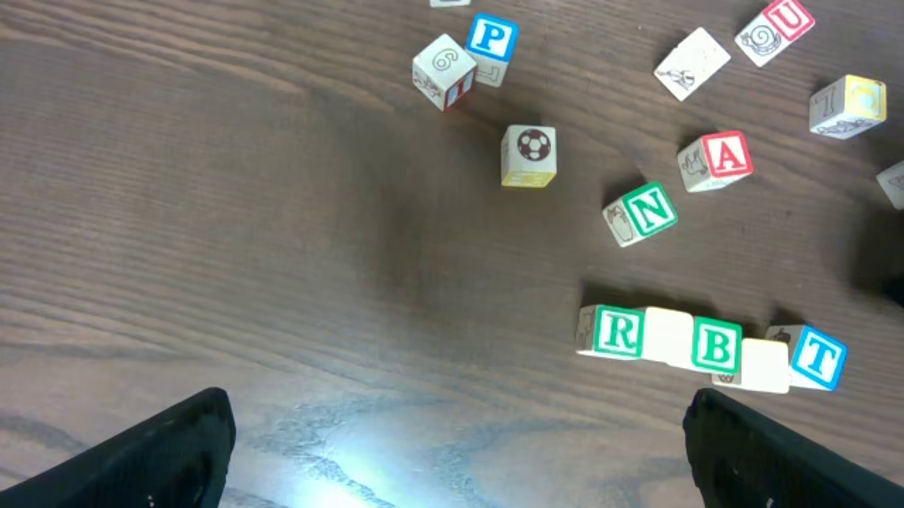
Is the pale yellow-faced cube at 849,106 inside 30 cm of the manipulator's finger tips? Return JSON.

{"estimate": false}

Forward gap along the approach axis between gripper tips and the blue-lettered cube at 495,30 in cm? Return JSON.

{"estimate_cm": 26.0}

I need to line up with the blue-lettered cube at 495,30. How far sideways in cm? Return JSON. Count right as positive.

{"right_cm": 2.6}

